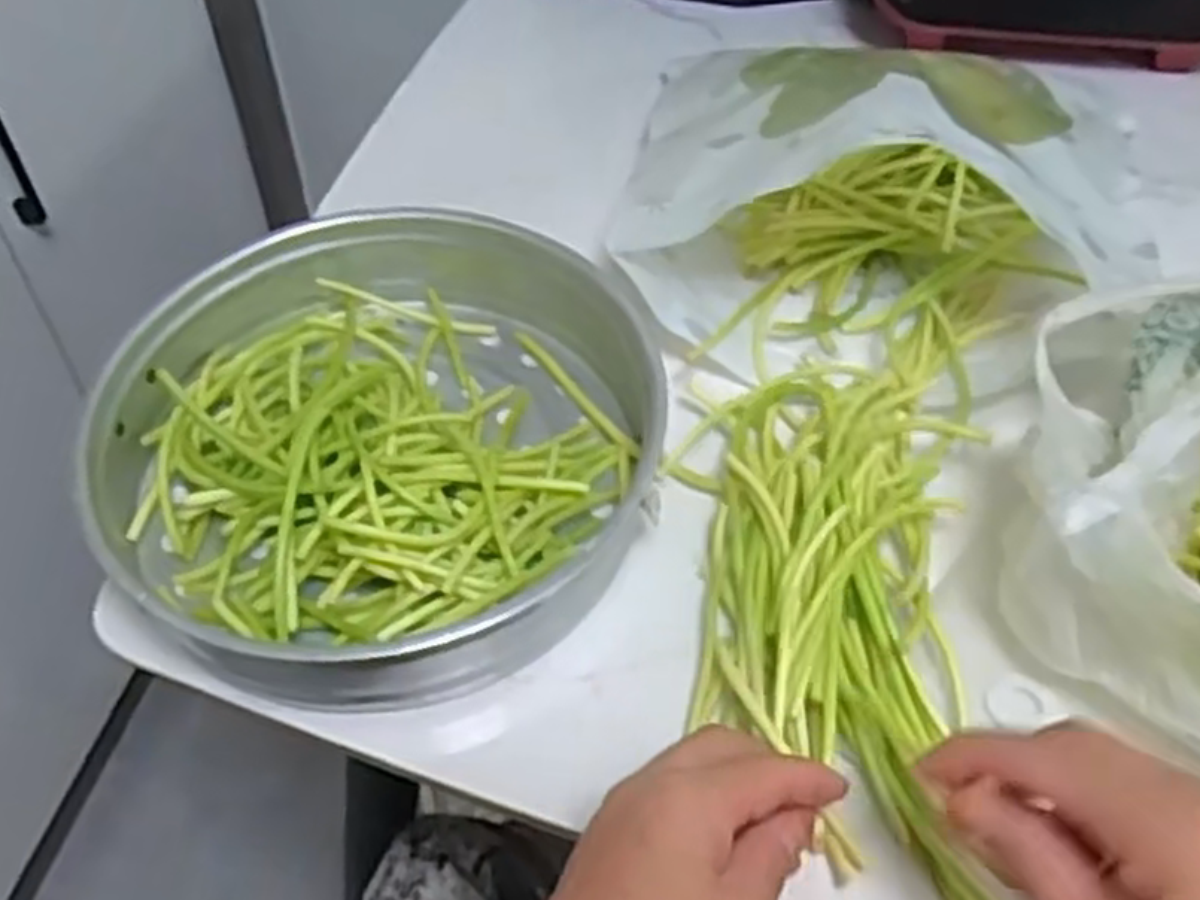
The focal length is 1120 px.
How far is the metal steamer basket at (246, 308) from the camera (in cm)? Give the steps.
Opposite edges: (78, 448), (664, 448)
Actual span ≈ 28.4 cm
Apparent span = 664 − 78 = 586 px
Depth = focal length × actual span ÷ apparent span = 1120 × 28.4 ÷ 586 = 54.3 cm
